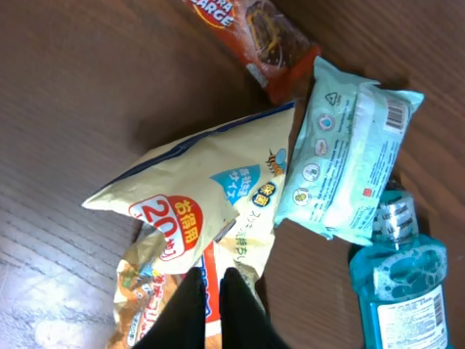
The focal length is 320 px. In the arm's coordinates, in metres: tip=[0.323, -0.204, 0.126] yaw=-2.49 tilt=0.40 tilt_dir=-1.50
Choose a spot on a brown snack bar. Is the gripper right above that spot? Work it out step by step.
Brown snack bar: at (252, 27)
Going straight down, the gripper lands at: (181, 229)
Error right in the picture ≈ 0.053 m
Error up in the picture ≈ 0.113 m
Picture right, in the arm's axes = (cos(yaw), sin(yaw)) = (cos(-2.49), sin(-2.49)) = (-0.795, -0.606)
Picture up, in the arm's axes = (-sin(yaw), cos(yaw)) = (0.606, -0.795)
Move = error right · picture right + error up · picture up = 0.053 · (-0.795, -0.606) + 0.113 · (0.606, -0.795) = (0.026, -0.122) m
Target = tip + move = (0.323, -0.204) + (0.026, -0.122) = (0.349, -0.326) m
Length of the move = √(0.026² + (-0.122)²) = 0.125 m
Lined up (within 0.02 m)? 0.125 ≥ 0.02, so no
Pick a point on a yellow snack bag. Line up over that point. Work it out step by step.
Yellow snack bag: at (190, 194)
Going straight down, the gripper lands at: (181, 229)
Error right in the picture ≈ 0.005 m
Error up in the picture ≈ 0.015 m
Picture right, in the arm's axes = (cos(yaw), sin(yaw)) = (cos(-2.49), sin(-2.49)) = (-0.795, -0.606)
Picture up, in the arm's axes = (-sin(yaw), cos(yaw)) = (0.606, -0.795)
Move = error right · picture right + error up · picture up = 0.005 · (-0.795, -0.606) + 0.015 · (0.606, -0.795) = (0.005, -0.015) m
Target = tip + move = (0.323, -0.204) + (0.005, -0.015) = (0.328, -0.219) m
Length of the move = √(0.005² + (-0.015)²) = 0.016 m
Lined up before the move (within 0.02 m)? 0.016 < 0.02, so yes
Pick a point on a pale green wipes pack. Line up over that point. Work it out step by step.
Pale green wipes pack: at (345, 158)
Going straight down, the gripper lands at: (181, 229)
Error right in the picture ≈ 0.117 m
Error up in the picture ≈ 0.029 m
Picture right, in the arm's axes = (cos(yaw), sin(yaw)) = (cos(-2.49), sin(-2.49)) = (-0.795, -0.606)
Picture up, in the arm's axes = (-sin(yaw), cos(yaw)) = (0.606, -0.795)
Move = error right · picture right + error up · picture up = 0.117 · (-0.795, -0.606) + 0.029 · (0.606, -0.795) = (-0.075, -0.094) m
Target = tip + move = (0.323, -0.204) + (-0.075, -0.094) = (0.248, -0.298) m
Length of the move = √((-0.075)² + (-0.094)²) = 0.120 m
Lined up before the move (within 0.02 m)? 0.120 ≥ 0.02, so no
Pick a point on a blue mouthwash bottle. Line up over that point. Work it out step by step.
Blue mouthwash bottle: at (399, 291)
Going straight down, the gripper lands at: (181, 229)
Error right in the picture ≈ 0.168 m
Error up in the picture ≈ -0.070 m
Picture right, in the arm's axes = (cos(yaw), sin(yaw)) = (cos(-2.49), sin(-2.49)) = (-0.795, -0.606)
Picture up, in the arm's axes = (-sin(yaw), cos(yaw)) = (0.606, -0.795)
Move = error right · picture right + error up · picture up = 0.168 · (-0.795, -0.606) + (-0.070) · (0.606, -0.795) = (-0.176, -0.046) m
Target = tip + move = (0.323, -0.204) + (-0.176, -0.046) = (0.147, -0.250) m
Length of the move = √((-0.176)² + (-0.046)²) = 0.182 m
Lined up before the move (within 0.02 m)? 0.182 ≥ 0.02, so no
